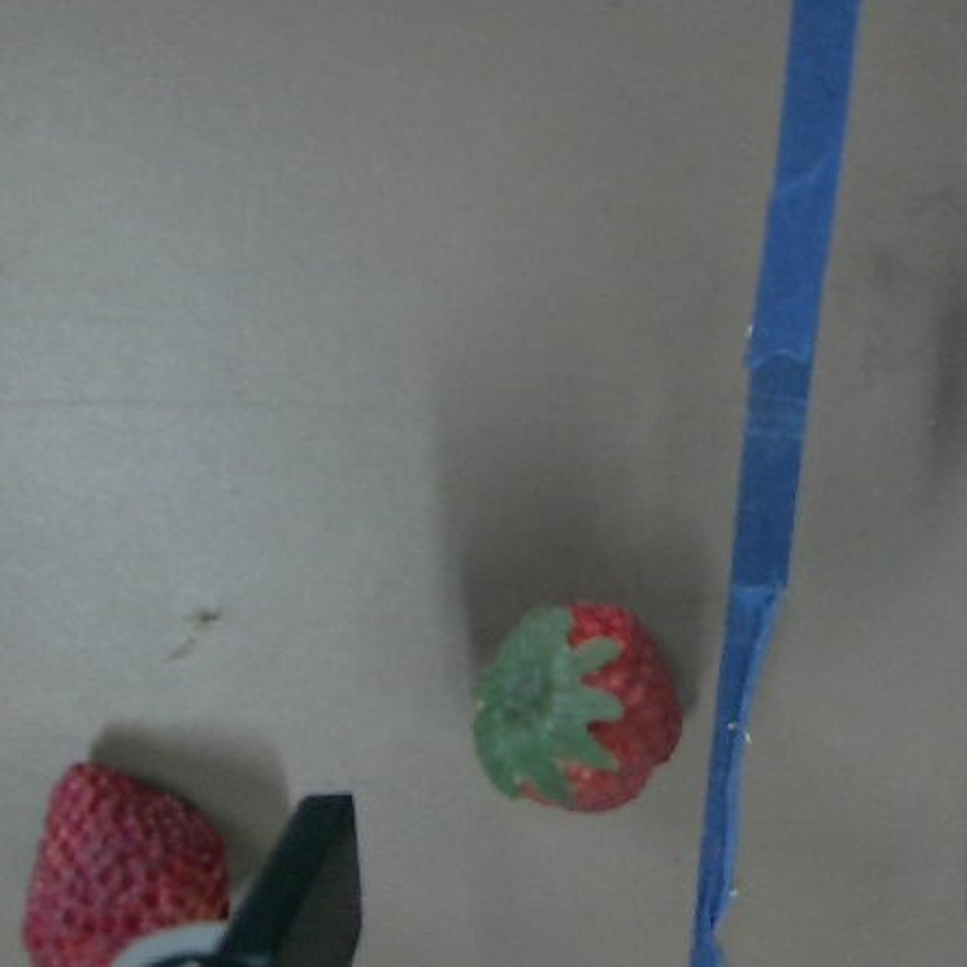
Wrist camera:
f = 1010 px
How long is a straight line from the fingertips to the red strawberry @ 574,726? A rough figure will do.
3 cm

